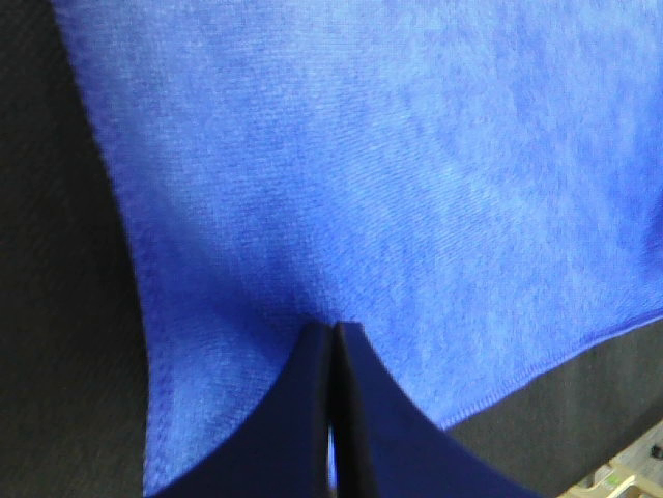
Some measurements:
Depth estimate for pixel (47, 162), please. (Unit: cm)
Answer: ~10.8 cm
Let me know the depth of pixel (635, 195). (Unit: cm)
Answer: ~27.0 cm
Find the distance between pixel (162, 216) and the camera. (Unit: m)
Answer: ~0.121 m
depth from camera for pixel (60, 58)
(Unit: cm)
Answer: ~10.7 cm
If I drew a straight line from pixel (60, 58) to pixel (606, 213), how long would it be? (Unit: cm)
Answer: ~24.3 cm
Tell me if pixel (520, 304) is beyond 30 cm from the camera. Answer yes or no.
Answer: no
